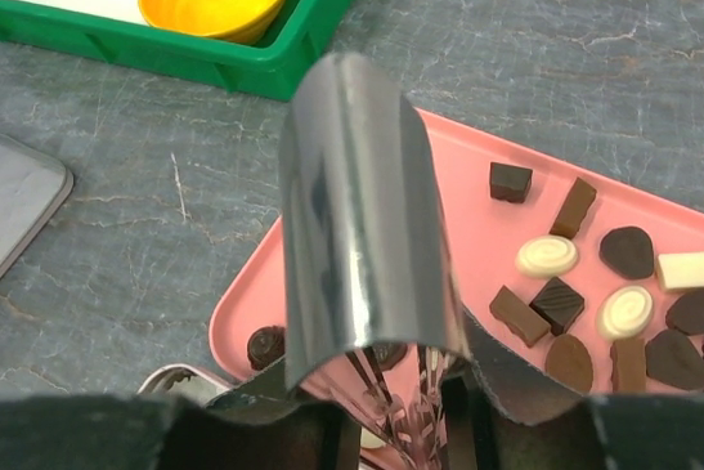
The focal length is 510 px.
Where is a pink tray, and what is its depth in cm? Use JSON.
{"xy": [487, 229], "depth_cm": 33.1}
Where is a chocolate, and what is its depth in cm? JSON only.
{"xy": [702, 310], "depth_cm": 27.9}
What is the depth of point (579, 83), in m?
0.381
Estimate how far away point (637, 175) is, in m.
0.342
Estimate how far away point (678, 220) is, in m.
0.317
